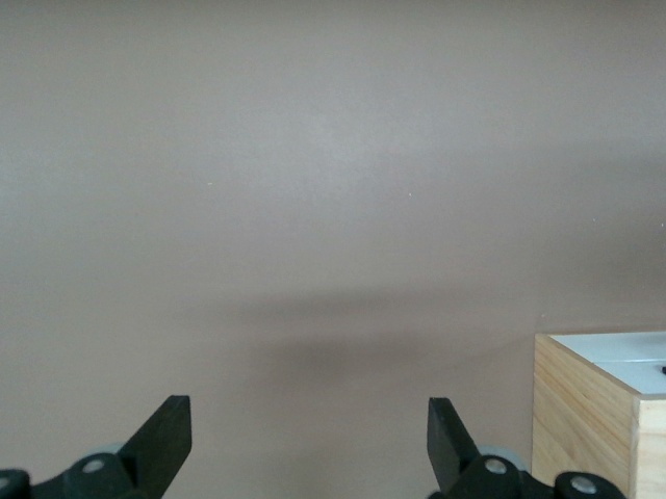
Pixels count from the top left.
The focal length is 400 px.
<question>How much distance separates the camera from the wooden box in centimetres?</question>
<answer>43.3 cm</answer>
